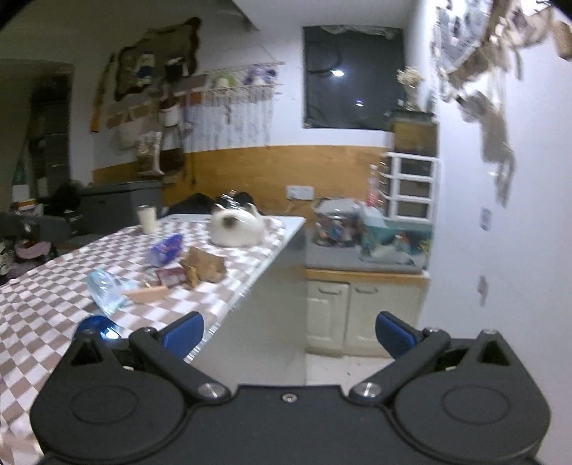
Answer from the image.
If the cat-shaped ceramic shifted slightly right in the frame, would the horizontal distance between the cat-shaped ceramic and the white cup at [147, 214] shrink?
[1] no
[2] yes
[1] no
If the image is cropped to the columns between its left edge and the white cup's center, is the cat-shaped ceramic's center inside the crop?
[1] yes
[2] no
[2] no
